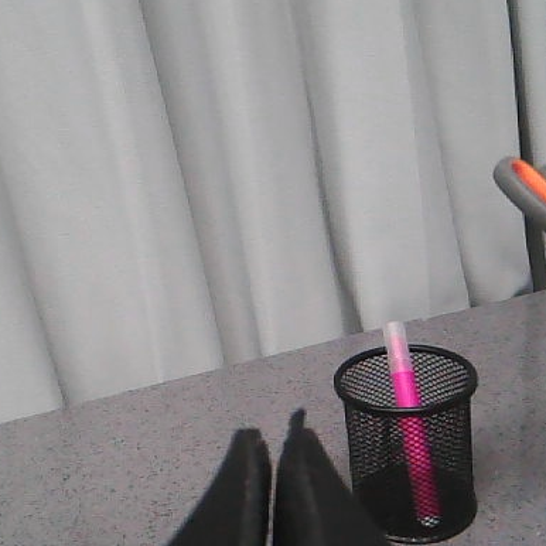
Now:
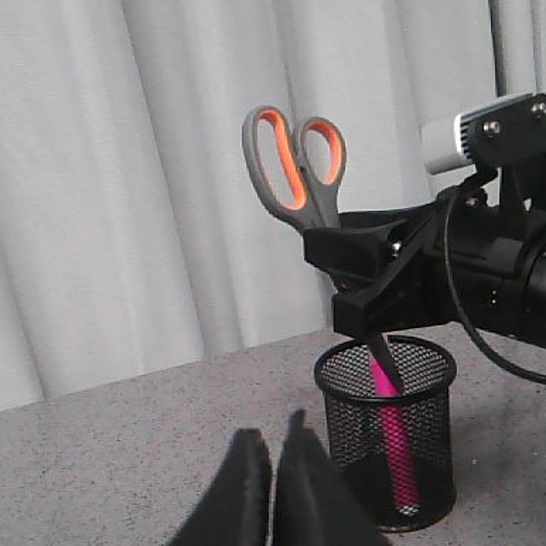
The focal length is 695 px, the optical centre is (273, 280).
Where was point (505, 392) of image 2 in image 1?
[526, 403]
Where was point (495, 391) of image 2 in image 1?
[516, 401]
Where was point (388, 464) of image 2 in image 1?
[408, 475]
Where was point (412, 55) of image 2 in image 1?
[431, 65]
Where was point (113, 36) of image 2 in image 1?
[135, 47]
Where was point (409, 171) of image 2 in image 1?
[428, 179]
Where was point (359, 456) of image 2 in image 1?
[380, 466]
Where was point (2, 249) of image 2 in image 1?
[24, 258]
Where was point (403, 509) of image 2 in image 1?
[424, 521]
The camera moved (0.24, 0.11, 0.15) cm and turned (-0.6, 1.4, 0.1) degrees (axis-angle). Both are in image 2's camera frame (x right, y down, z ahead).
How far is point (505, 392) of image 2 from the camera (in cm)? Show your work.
In image 1: (526, 403)
Lens distortion: small
Without the rotation = (526, 403) rotated by (0.6, -1.4, -0.1) degrees = (507, 394)
Shift in x = 507 - 505 = 2 px, too small to triangulate
Estimated depth ≈ 57.7 cm
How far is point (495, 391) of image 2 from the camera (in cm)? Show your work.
In image 1: (516, 401)
Lens distortion: small
Without the rotation = (516, 401) rotated by (0.6, -1.4, -0.1) degrees = (497, 392)
Shift in x = 497 - 495 = 2 px, too small to triangulate
Estimated depth ≈ 57.8 cm
